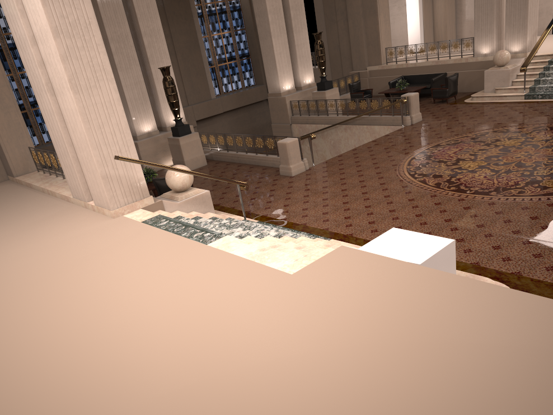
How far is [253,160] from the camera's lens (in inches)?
534

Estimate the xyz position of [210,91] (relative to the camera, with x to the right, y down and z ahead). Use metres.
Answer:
(-3.12, -5.43, 24.17)

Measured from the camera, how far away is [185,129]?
1419cm

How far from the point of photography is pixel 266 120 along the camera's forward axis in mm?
26893

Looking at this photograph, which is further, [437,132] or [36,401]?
[437,132]

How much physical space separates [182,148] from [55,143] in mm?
5480

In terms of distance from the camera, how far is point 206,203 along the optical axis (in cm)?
898

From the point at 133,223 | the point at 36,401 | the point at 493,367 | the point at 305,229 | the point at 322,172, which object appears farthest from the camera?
the point at 322,172

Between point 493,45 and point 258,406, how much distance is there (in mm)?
16764

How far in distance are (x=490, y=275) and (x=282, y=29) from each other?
13904 millimetres

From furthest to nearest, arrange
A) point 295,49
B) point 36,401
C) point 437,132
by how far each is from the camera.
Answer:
1. point 295,49
2. point 437,132
3. point 36,401

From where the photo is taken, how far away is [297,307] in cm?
432

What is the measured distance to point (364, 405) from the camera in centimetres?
304

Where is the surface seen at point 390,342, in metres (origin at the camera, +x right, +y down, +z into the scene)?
(0.86, 1.01, 3.61)

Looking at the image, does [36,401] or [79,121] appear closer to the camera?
[36,401]

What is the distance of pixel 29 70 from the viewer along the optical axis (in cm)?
829

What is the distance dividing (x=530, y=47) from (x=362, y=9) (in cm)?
674

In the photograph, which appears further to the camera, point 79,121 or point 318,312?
point 79,121

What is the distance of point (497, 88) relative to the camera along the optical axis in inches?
625

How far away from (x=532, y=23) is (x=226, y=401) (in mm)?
16740

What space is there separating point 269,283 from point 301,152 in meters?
7.52

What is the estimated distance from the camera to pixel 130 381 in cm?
371

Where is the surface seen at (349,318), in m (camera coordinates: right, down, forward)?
(0.60, 0.92, 4.00)
